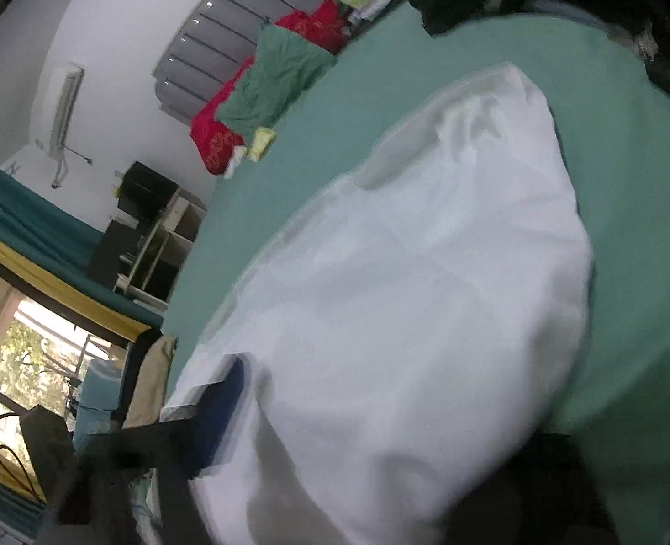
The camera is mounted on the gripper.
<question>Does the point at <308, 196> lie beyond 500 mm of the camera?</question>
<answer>no</answer>
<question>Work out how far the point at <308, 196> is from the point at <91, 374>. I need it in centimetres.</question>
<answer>approx 127.1 cm</answer>
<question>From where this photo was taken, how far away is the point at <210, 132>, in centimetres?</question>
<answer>The point at <210, 132> sits about 132.6 cm away.</answer>
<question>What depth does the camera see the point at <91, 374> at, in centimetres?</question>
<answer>The depth is 83.0 cm.</answer>
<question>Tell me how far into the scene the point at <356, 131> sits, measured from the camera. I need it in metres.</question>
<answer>That's 0.324 m.</answer>
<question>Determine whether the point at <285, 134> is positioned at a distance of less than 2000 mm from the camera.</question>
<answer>yes</answer>
